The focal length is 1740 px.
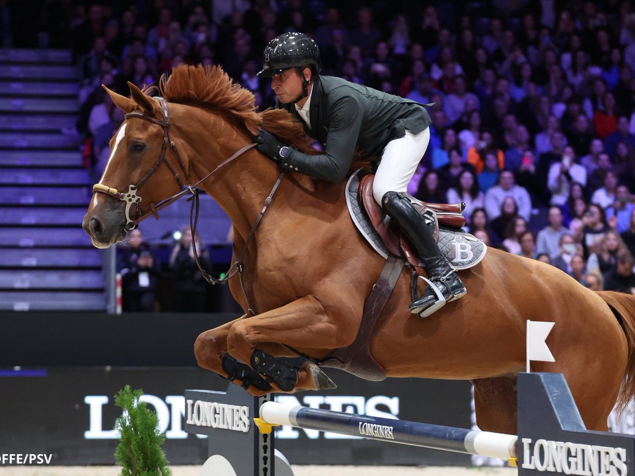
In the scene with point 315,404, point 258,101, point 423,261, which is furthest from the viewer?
point 258,101

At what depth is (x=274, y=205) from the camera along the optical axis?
26.5 ft

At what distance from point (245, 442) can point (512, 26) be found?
61.5ft

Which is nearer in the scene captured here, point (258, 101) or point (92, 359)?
point (92, 359)

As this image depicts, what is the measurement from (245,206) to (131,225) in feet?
2.06

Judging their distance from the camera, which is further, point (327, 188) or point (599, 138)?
point (599, 138)

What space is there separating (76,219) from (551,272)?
12872 mm

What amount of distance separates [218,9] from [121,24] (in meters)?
1.68

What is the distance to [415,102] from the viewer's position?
28.7 ft

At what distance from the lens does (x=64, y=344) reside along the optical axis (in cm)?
1528

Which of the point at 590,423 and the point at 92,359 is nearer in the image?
the point at 590,423

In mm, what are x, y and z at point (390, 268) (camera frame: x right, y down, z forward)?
(336, 139, 8045)

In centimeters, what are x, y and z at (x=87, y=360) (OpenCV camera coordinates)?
(-202, 108, 1527)

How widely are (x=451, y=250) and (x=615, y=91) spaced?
53.5 feet

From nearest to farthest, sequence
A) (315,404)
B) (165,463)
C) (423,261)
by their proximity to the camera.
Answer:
(423,261), (165,463), (315,404)

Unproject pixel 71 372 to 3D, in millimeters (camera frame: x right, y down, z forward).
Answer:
(-2040, 1116, 14399)

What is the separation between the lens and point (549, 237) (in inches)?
738

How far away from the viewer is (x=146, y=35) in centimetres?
2342

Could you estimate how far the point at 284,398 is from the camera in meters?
14.8

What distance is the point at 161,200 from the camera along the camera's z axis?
7881mm

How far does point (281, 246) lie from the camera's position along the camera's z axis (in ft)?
25.5

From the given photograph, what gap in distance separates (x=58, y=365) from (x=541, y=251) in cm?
573

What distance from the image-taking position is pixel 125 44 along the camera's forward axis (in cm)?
2294
